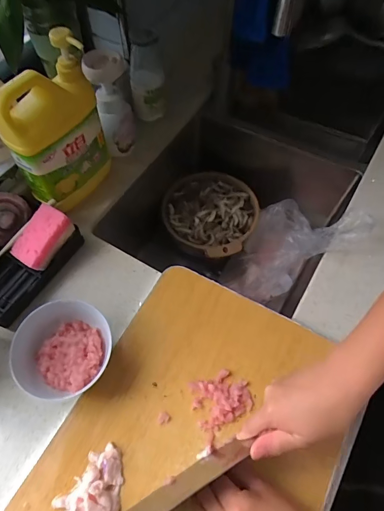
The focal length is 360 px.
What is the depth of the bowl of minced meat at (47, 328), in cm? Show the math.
Opposite edges: (9, 350), (111, 350)
Real size ≈ 13.2 cm
Apparent size = 111 − 9 = 102 px
Depth = focal length × real size / apparent size = 360 × 13.2 / 102 = 46.6 cm
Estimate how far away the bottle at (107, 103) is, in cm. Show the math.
Opposite edges: (95, 49), (129, 153)
Real size ≈ 18.7 cm
Apparent size = √((129 − 95)² + (153 − 49)²) = 109 px
Depth = focal length × real size / apparent size = 360 × 18.7 / 109 = 61.8 cm
